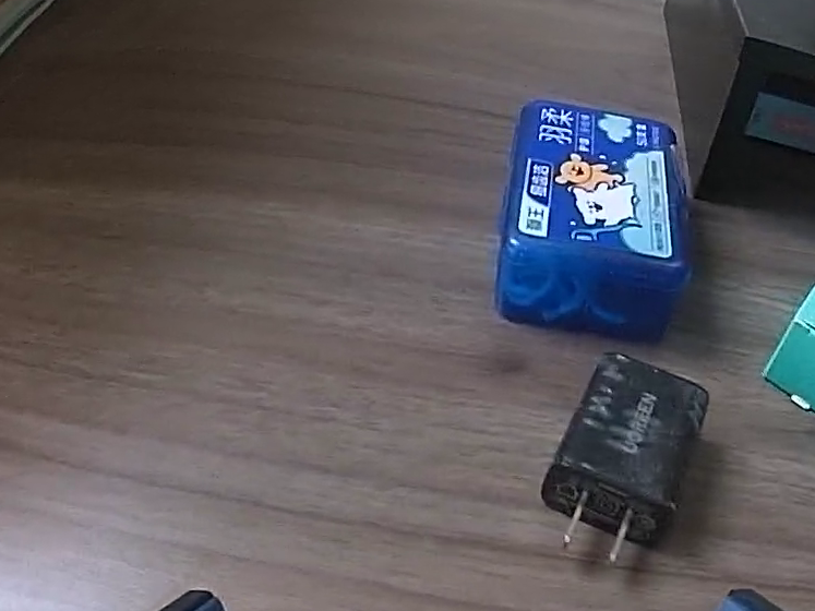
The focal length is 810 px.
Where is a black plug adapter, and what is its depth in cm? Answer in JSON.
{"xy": [625, 450], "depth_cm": 20.8}
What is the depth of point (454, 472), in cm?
22.4
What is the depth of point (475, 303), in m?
0.264
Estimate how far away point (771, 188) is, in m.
0.326
